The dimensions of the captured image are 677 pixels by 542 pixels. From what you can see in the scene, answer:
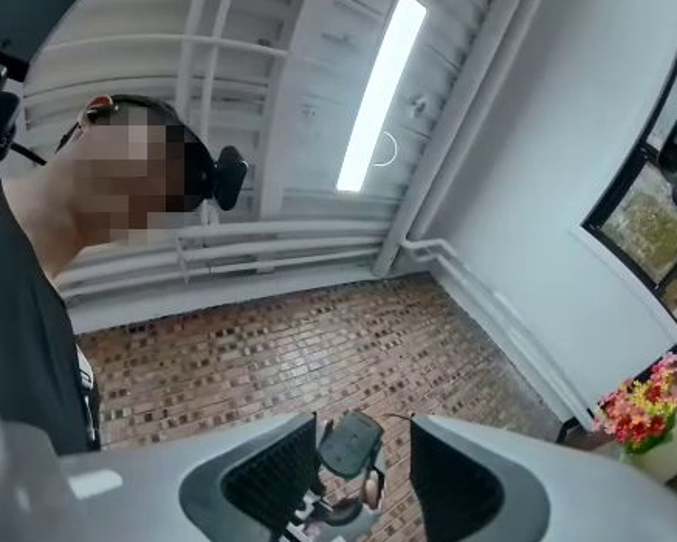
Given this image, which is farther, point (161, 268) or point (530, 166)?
point (530, 166)

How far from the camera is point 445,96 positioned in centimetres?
188.4

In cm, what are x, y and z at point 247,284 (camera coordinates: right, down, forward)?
(-73.4, 9.6, 184.7)

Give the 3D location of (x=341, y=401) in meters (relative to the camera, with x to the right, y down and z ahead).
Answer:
(0.005, 0.789, 1.285)

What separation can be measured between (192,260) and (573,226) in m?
2.88

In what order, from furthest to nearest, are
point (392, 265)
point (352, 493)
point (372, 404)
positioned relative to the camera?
point (392, 265) > point (372, 404) > point (352, 493)

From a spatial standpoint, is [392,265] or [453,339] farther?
[392,265]

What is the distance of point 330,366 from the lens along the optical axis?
1468 millimetres

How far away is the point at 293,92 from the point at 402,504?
238.0 centimetres

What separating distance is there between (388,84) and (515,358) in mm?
2555

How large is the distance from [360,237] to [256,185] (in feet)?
3.17

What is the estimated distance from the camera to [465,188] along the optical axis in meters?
2.19

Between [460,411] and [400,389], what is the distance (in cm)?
50.9

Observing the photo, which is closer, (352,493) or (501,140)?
(352,493)

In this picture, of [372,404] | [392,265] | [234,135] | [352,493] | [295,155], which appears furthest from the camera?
[392,265]

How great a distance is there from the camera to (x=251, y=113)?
1439 mm

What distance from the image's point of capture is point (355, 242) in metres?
2.10

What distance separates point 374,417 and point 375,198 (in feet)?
6.76

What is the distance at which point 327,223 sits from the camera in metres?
1.86

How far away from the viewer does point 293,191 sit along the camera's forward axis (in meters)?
1.98

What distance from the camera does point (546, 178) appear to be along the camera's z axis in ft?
4.99

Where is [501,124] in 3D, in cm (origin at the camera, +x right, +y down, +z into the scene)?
(149.8, -146.5, 178.0)

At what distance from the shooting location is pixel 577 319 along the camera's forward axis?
4.415 feet
